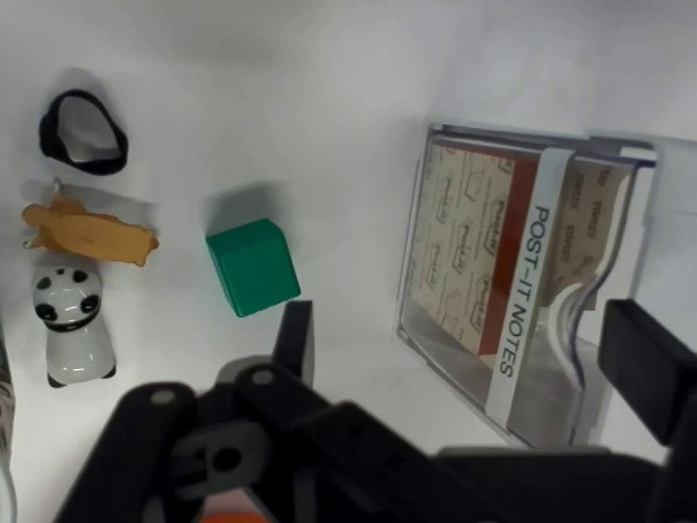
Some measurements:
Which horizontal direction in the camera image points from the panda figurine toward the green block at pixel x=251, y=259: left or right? right
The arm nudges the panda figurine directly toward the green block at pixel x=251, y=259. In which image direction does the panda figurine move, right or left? right
